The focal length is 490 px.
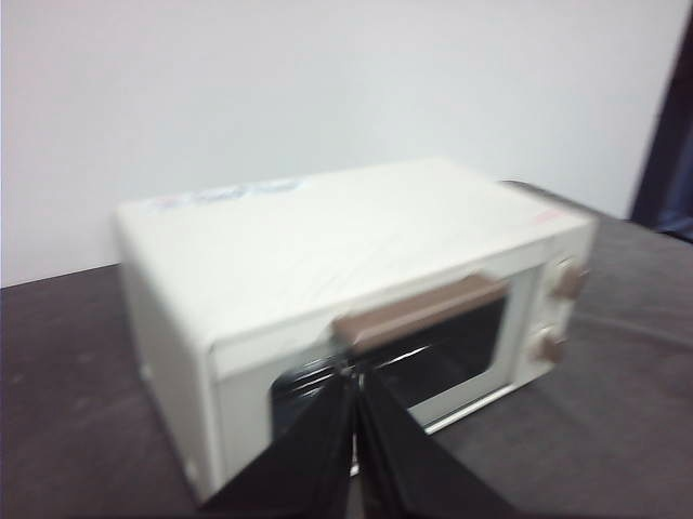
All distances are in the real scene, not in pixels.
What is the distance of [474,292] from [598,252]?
616mm

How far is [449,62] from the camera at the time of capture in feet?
2.878

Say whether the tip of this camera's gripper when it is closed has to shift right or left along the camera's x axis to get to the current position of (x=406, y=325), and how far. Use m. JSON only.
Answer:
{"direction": "right", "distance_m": 0.031}

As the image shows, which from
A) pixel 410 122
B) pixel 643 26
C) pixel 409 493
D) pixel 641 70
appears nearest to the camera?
pixel 409 493

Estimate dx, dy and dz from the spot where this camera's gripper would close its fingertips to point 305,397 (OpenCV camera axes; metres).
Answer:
(-0.033, 0.062, 0.203)

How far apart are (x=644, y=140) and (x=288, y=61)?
1143 mm

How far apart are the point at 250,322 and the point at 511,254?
0.694ft

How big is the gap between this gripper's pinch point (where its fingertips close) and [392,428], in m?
0.037

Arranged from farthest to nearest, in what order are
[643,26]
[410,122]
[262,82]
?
1. [643,26]
2. [410,122]
3. [262,82]

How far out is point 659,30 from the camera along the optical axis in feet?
3.920

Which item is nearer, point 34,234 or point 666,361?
point 666,361

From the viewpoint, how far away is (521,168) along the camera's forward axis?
3.735 ft

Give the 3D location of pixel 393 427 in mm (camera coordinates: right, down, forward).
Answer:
(7, 30, 87)

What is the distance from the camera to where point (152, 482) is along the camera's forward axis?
16.35 inches

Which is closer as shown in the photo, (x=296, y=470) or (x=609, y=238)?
(x=296, y=470)

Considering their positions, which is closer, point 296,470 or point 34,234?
point 296,470

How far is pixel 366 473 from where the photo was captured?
96 mm

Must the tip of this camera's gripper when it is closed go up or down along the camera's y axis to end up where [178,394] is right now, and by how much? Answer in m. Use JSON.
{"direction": "down", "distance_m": 0.063}

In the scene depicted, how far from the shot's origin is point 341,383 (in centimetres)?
10.7

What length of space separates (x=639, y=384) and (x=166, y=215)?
52.9 centimetres

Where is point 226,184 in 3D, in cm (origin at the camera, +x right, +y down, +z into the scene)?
(-19.5, -11.6, 75.1)

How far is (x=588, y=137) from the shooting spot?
1238mm

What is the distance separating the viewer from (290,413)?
32.6cm

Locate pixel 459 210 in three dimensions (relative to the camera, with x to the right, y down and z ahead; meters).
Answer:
(0.091, -0.044, 0.428)

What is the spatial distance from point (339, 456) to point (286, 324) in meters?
0.199

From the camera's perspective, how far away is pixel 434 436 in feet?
1.554

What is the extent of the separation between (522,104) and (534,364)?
0.717m
